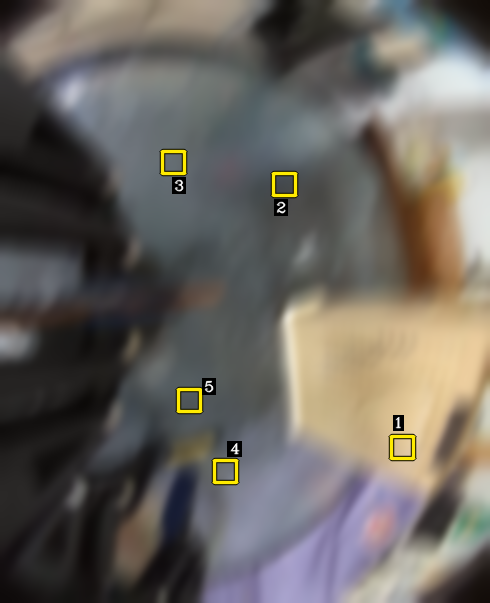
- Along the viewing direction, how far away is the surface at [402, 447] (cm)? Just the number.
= 9.8
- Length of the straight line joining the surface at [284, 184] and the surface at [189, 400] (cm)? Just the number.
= 18.9
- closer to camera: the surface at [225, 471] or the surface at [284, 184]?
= surface at [225, 471]
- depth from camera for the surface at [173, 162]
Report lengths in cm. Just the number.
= 12.7
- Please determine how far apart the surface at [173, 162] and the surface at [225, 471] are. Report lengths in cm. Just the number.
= 23.7
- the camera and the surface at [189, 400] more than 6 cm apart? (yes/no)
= yes
